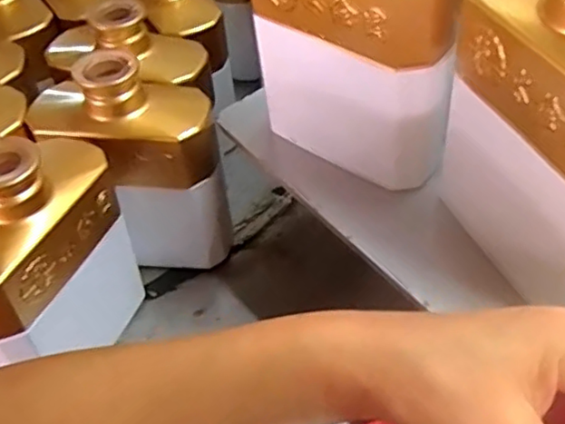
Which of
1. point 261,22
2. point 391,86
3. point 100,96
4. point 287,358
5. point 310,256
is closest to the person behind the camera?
point 287,358

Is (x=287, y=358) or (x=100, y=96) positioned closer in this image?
(x=287, y=358)

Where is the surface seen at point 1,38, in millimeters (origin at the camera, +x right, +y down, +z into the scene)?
(-203, -126, 463)

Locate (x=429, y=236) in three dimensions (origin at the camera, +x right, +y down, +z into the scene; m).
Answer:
(0.086, 0.014, 0.358)

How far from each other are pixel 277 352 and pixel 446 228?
0.155 metres

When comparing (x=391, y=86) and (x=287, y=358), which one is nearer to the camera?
(x=287, y=358)

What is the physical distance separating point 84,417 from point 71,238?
0.443 feet

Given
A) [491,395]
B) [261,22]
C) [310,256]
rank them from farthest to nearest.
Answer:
[310,256] > [261,22] > [491,395]

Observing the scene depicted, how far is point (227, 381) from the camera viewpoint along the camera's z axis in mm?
241

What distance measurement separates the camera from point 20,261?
12.88 inches

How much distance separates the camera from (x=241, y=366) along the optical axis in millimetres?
241

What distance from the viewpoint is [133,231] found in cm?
45.0

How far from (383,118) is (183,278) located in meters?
0.222

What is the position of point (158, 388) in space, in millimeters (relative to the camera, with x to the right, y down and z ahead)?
(-46, 65, 243)

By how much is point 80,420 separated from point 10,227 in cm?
12.8

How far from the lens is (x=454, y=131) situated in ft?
1.006

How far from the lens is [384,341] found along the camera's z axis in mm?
229

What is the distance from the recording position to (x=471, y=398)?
0.215 metres

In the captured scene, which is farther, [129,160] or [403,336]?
[129,160]

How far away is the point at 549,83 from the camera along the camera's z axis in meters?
0.223

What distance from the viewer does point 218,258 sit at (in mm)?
474

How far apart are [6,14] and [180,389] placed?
365 mm

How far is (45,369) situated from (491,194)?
0.705 ft
